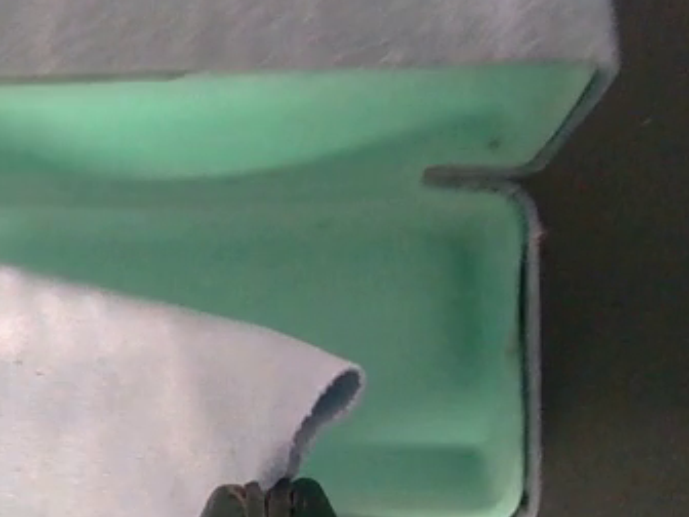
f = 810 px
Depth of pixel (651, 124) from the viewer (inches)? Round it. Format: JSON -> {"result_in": 7}
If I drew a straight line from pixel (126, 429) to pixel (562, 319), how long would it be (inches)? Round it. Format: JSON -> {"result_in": 4}
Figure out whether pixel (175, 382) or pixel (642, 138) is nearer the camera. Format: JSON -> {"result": "pixel (175, 382)"}
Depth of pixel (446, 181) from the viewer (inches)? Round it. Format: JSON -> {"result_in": 6}
